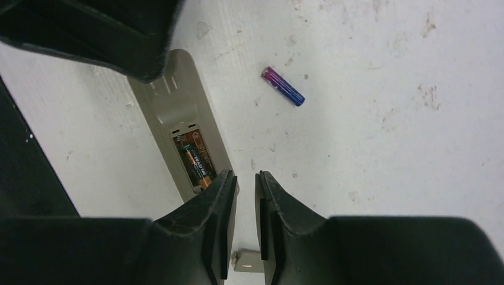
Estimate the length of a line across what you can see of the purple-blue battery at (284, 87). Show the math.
Real size ≈ 4.3 cm
Opposite edges: (264, 70), (302, 103)
Size in pixels = sqrt((302 - 264)^2 + (103 - 70)^2) = 50 px
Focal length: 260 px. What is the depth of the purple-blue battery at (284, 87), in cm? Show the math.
Distance = focal length * real size / size in pixels = 260 * 4.3 / 50 = 22.4 cm
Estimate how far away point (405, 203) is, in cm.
29.7
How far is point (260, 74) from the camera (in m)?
0.218
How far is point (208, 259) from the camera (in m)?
0.068
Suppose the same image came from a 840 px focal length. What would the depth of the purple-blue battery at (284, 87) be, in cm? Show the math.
Distance = focal length * real size / size in pixels = 840 * 4.3 / 50 = 72.2 cm
